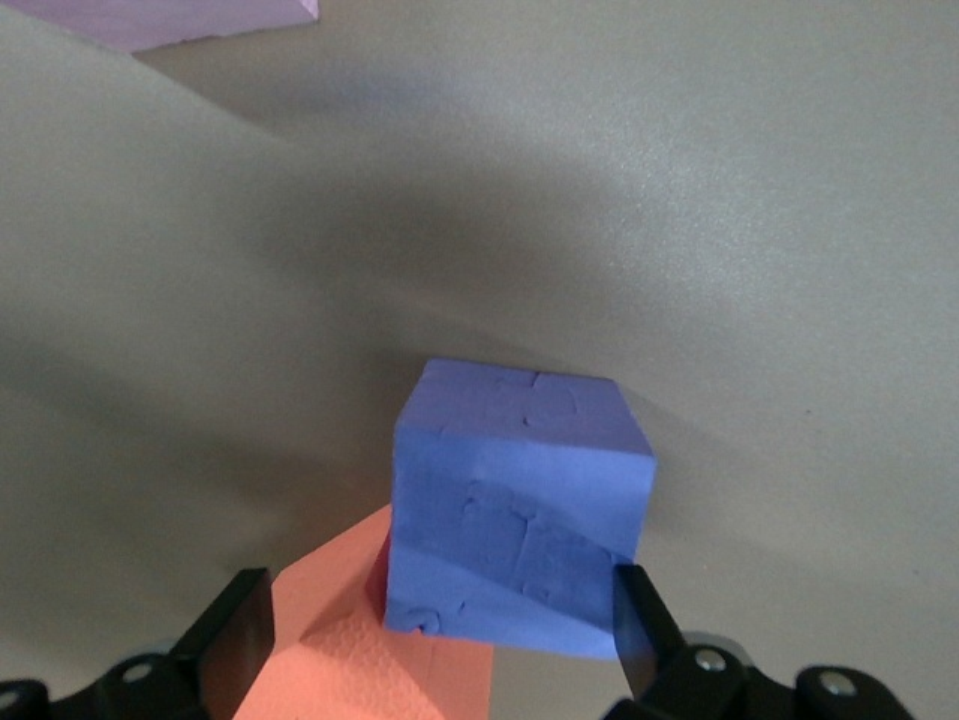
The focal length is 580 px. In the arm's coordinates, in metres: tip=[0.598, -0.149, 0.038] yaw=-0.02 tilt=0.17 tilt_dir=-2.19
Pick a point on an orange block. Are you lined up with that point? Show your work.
Orange block: at (361, 653)
Spot straight below the gripper: (444, 573)
Error right in the image ≈ -0.020 m
Error up in the image ≈ -0.010 m
Image right, in the arm's axes = (cos(yaw), sin(yaw)) = (cos(-0.02), sin(-0.02)) = (1.000, -0.020)
Image up, in the arm's axes = (-sin(yaw), cos(yaw)) = (0.020, 1.000)
Move = error right × image right + error up × image up = -0.020 × (1.000, -0.020) + (-0.010) × (0.020, 1.000) = (-0.020, -0.010) m
Goal = tip + move = (0.598, -0.149) + (-0.020, -0.010) = (0.578, -0.159) m
Length of the move = √((-0.020)² + (-0.010)²) = 0.022 m
Lined up (within 0.02 m)? 0.022 ≥ 0.02, so no
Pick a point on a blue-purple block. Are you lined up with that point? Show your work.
Blue-purple block: at (510, 497)
Spot straight below the gripper: (444, 573)
Error right in the image ≈ 0.019 m
Error up in the image ≈ 0.034 m
Image right, in the arm's axes = (cos(yaw), sin(yaw)) = (cos(-0.02), sin(-0.02)) = (1.000, -0.020)
Image up, in the arm's axes = (-sin(yaw), cos(yaw)) = (0.020, 1.000)
Move = error right × image right + error up × image up = 0.019 × (1.000, -0.020) + 0.034 × (0.020, 1.000) = (0.020, 0.034) m
Goal = tip + move = (0.598, -0.149) + (0.020, 0.034) = (0.618, -0.115) m
Length of the move = √(0.020² + 0.034²) = 0.039 m
Lined up (within 0.02 m)? 0.039 ≥ 0.02, so no
